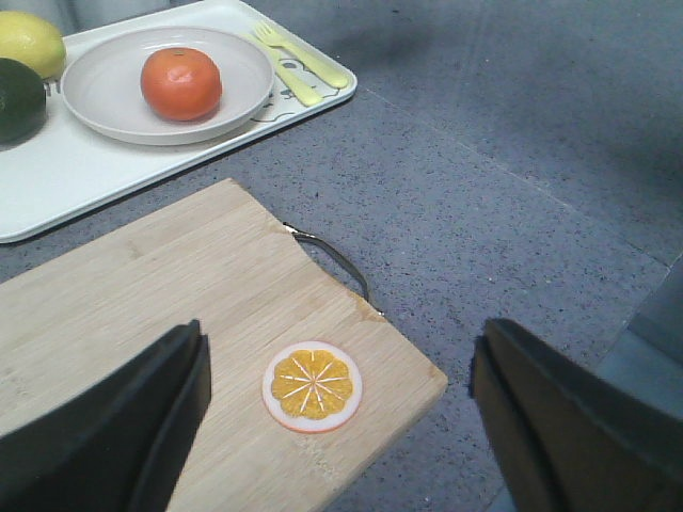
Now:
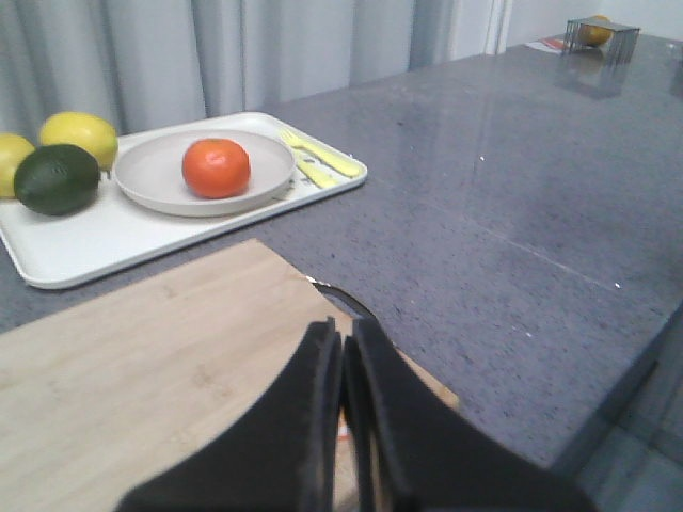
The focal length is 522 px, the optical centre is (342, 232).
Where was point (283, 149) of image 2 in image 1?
[258, 54]
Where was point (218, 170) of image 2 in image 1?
[183, 90]
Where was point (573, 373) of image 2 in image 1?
[569, 340]
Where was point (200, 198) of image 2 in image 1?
[165, 122]
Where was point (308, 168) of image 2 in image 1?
[289, 75]
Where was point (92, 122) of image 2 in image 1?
[31, 24]
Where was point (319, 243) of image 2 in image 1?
[302, 179]
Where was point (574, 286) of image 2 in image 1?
[577, 231]
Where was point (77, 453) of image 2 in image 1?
hidden
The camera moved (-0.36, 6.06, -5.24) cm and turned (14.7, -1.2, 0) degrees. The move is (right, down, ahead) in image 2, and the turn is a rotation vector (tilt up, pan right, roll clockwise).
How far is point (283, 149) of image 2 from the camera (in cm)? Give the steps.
Same point in image 1: (258, 54)
Lens distortion: small
Corrected for the turn = (258, 54) rotated by (-14.7, 1.2, 0) degrees = (273, 195)
Disparity in y = 195 - 149 = 46 px
Pixels from centre = 195 - 232 = -37 px
Depth = (focal length * move down - pixels from centre * move ahead) / disparity = (522 * 6.06 - (-37) * (-5.24)) / 46 = (3163.32 - 193.88) / 46 = 2969.44 / 46 = 64.6 cm
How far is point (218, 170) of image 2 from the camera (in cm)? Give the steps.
Same point in image 1: (183, 90)
Lens distortion: small
Corrected for the turn = (183, 90) rotated by (-14.7, 1.2, 0) degrees = (200, 228)
Disparity in y = 228 - 170 = 58 px
Pixels from centre = 228 - 232 = -4 px
Depth = (focal length * move down - pixels from centre * move ahead) / disparity = (522 * 6.06 - (-4) * (-5.24)) / 58 = (3163.32 - 20.96) / 58 = 3142.36 / 58 = 54.2 cm
